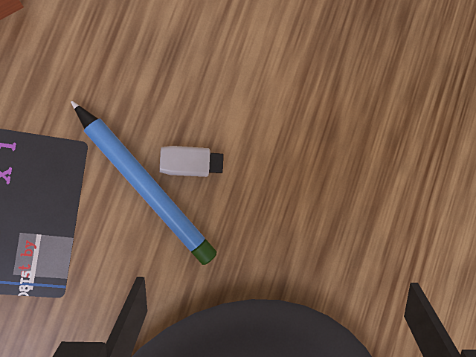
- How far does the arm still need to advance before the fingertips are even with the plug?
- ~0.082 metres
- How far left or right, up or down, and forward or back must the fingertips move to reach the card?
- left: 0.134 metres; up: 0.008 metres; forward: 0.059 metres
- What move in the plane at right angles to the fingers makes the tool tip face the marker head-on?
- left: 0.069 metres; up: 0.019 metres
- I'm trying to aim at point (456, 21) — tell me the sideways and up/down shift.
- right: 0.133 metres; up: 0.101 metres
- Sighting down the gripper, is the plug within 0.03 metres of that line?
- no
